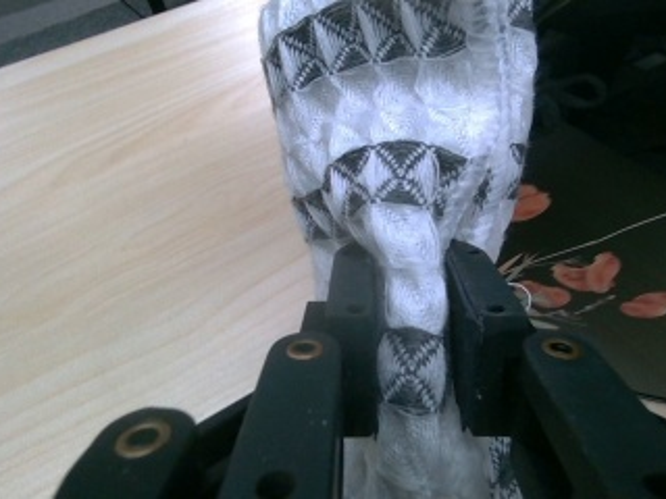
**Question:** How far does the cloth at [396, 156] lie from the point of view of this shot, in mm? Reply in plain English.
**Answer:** The cloth at [396, 156] is at a depth of 89 millimeters.

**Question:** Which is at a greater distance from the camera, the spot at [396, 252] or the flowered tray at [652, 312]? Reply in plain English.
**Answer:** Of the spot at [396, 252] and the flowered tray at [652, 312], the camera is farther from the flowered tray at [652, 312].

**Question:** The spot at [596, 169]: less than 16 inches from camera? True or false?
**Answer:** true

